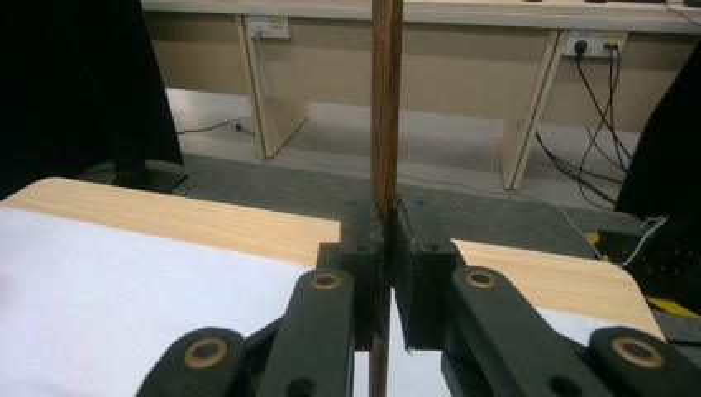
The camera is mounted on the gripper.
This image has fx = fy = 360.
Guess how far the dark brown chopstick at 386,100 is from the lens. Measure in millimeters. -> Maybe 85 millimeters.
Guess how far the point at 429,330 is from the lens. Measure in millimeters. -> Maybe 79 millimeters.
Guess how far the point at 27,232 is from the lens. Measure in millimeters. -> Maybe 416 millimeters.
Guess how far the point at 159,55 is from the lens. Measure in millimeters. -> Maybe 1690 millimeters.
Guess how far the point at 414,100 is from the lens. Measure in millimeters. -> Maybe 1511 millimeters.
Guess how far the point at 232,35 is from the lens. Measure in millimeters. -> Maybe 1537 millimeters.
